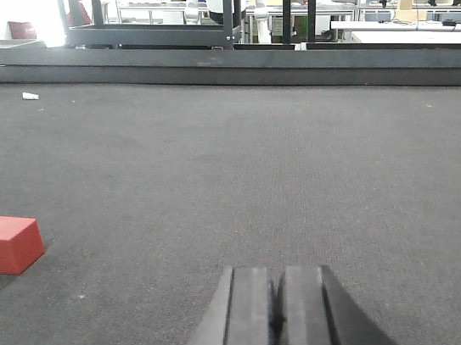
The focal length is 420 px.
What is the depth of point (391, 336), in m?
0.29
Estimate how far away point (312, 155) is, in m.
0.59
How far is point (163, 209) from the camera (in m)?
0.45
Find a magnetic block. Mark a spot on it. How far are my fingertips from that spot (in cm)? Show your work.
Where the fingertips would meet: at (271, 285), depth: about 12.0 cm
Magnetic block: at (17, 242), depth: about 34.5 cm
Ahead = object depth - fingertip depth = 34.5 - 12.0 = 22.5 cm
Right of the fingertips: about -20.7 cm
Down from the fingertips: about 2.1 cm
Total distance = sqrt(ahead^2 + right^2 + down^2) = sqrt(22.5^2 + (-20.7)^2 + 2.1^2) = 30.6 cm
